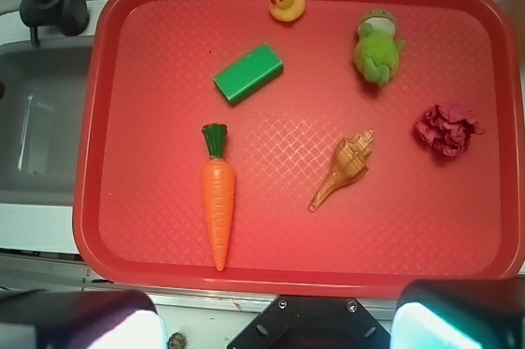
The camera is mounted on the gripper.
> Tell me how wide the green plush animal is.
3.5 centimetres
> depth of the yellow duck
27.0 centimetres
